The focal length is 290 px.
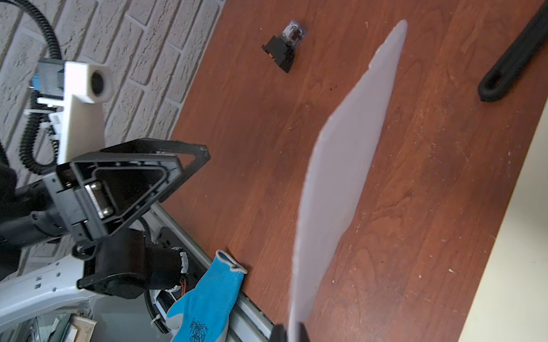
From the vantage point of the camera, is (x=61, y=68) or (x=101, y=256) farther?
(x=101, y=256)

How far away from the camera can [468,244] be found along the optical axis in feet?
0.85

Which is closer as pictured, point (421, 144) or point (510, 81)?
point (510, 81)

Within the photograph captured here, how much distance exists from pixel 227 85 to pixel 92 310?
59.0 centimetres

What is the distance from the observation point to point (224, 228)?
19.12 inches

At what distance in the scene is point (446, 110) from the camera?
0.30 meters

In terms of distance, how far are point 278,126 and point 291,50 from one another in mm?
118

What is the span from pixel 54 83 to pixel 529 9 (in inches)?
17.21

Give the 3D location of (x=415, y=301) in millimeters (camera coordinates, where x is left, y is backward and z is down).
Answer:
(-136, -274, 117)

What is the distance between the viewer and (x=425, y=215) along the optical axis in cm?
28.8

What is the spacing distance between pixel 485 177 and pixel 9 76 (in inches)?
29.19

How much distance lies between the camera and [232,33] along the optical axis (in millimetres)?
630

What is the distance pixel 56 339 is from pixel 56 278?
16.51 inches

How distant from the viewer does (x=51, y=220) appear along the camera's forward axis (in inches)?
10.83

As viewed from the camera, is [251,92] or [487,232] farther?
[251,92]

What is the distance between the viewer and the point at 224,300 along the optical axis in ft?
1.37

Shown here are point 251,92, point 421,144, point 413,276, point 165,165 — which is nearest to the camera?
point 165,165

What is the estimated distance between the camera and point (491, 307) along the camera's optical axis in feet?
0.77

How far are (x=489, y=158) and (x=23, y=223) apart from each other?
43.0 centimetres

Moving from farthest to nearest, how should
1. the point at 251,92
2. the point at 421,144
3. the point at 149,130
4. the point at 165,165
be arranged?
the point at 149,130 → the point at 251,92 → the point at 421,144 → the point at 165,165

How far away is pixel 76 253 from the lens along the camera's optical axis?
16.93 inches

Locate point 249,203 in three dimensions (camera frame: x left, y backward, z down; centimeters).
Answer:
(3.8, -46.2, 4.8)

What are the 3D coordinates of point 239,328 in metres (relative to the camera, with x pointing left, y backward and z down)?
(0.046, -0.407, 0.202)
